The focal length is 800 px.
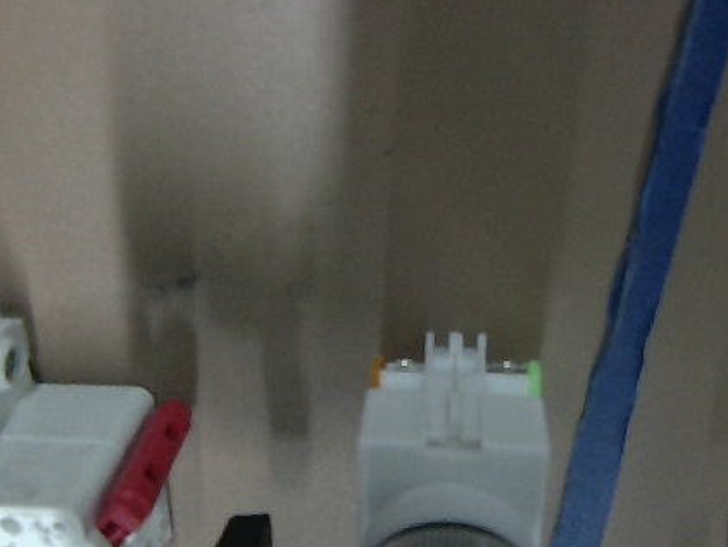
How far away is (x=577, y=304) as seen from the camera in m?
0.147

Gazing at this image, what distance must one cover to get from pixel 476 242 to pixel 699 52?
0.050 meters

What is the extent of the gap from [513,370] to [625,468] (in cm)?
3.6

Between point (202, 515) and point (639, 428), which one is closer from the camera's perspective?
point (639, 428)

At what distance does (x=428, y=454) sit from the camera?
4.85 inches

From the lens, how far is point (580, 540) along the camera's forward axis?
0.172 metres

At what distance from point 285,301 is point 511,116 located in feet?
0.180

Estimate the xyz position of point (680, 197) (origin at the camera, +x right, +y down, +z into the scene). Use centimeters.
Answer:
(5.6, -1.3, 13.6)

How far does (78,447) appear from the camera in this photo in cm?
14.8

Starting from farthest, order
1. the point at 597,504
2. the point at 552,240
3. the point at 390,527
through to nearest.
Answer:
the point at 597,504 → the point at 552,240 → the point at 390,527

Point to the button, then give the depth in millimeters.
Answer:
(451, 451), 123 millimeters

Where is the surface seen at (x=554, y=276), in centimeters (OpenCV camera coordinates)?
(3.5, 0.1, 14.5)

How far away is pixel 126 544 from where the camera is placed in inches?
5.93

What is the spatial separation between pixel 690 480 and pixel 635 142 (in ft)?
0.246

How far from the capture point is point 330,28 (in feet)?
0.426

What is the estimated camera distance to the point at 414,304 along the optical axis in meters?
0.151

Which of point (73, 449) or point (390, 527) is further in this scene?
point (73, 449)

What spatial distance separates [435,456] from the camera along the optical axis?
12.3 cm
